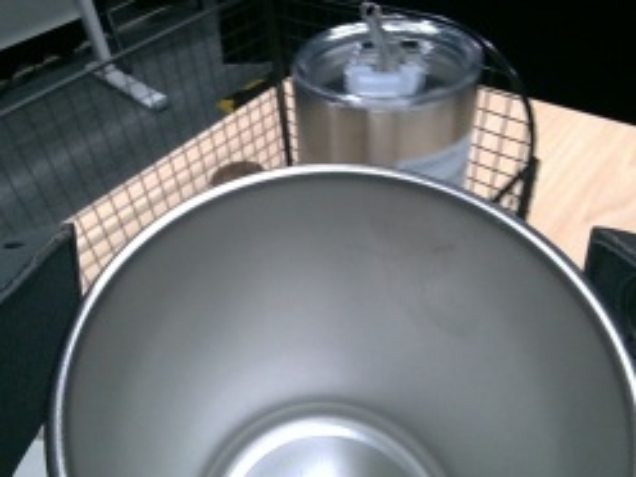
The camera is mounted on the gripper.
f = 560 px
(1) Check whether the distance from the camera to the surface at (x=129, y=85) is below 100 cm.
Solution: No
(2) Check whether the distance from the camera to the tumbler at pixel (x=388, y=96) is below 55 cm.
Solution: Yes
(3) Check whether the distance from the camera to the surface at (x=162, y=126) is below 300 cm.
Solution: Yes
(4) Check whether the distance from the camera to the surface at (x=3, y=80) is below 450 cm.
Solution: Yes
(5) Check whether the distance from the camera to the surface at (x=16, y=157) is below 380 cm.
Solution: Yes
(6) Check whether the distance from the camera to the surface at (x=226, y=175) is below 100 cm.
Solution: Yes
